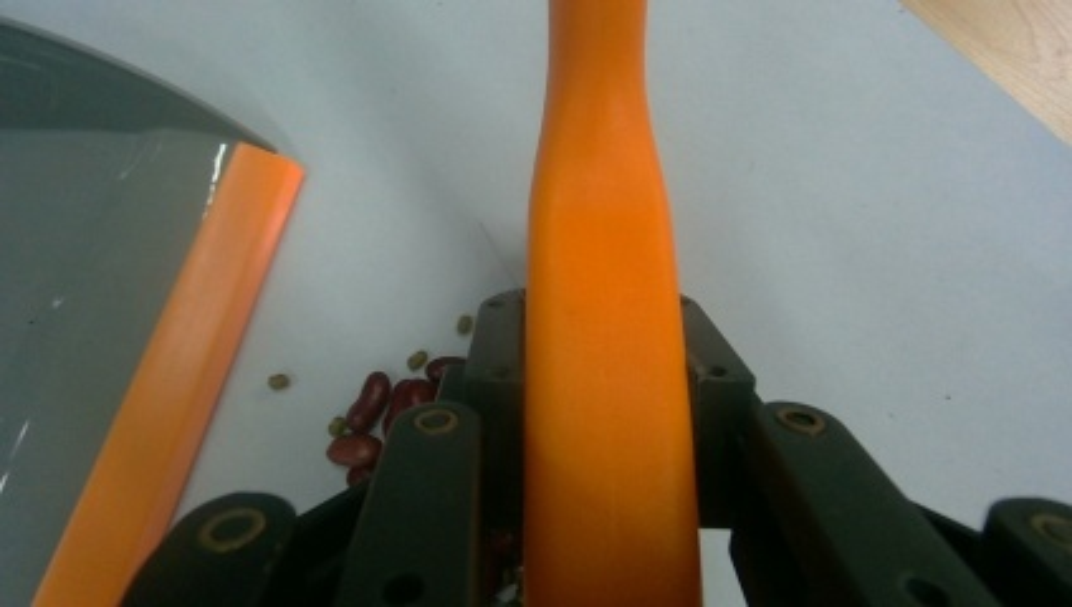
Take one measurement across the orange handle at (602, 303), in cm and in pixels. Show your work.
True size ≈ 2.3 cm
Edges: (527, 303), (678, 303)
Size in pixels = 678 - 527 = 151 px
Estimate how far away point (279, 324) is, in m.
0.137
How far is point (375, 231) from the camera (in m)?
0.146
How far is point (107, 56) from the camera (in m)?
0.138
